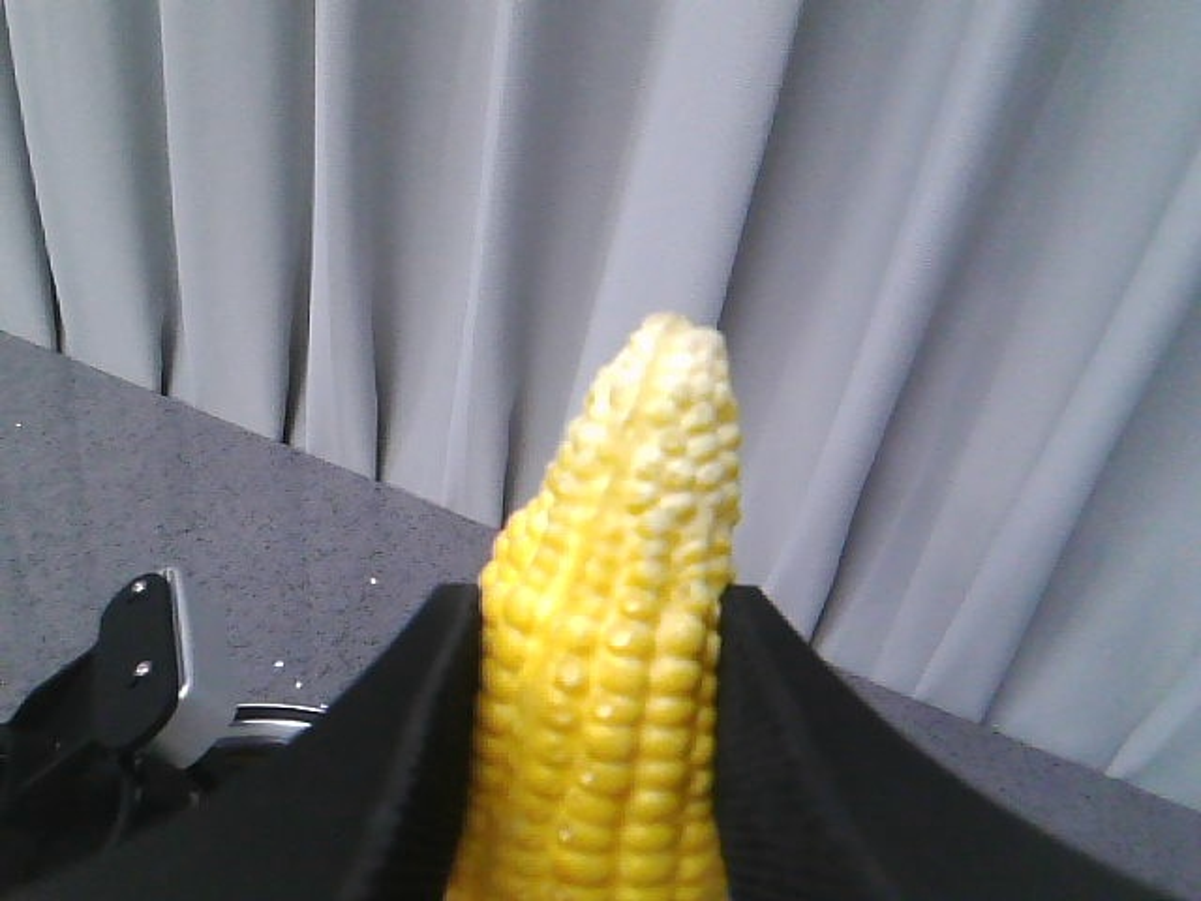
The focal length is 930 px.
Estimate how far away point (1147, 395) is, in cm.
51.6
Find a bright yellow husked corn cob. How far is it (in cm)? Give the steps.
Position in the image: (603, 582)
Opposite edges: (483, 604), (718, 612)
Apparent size = √((718 − 483)² + (612 − 604)²) = 235 px
Real size ≈ 2.7 cm
Depth = focal length × real size / apparent size = 930 × 2.7 / 235 = 10.7 cm
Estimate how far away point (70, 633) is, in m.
0.56
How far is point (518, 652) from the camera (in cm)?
10.0
